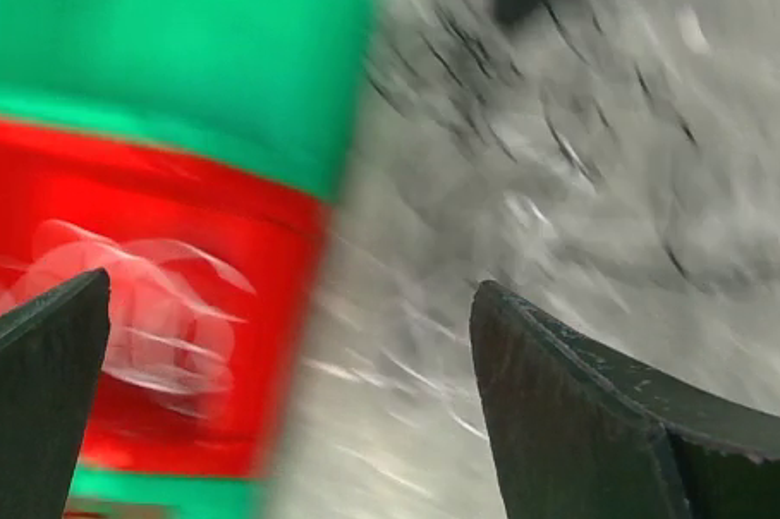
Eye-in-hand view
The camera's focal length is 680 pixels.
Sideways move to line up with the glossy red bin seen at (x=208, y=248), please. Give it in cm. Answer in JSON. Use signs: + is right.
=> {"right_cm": -4.6}
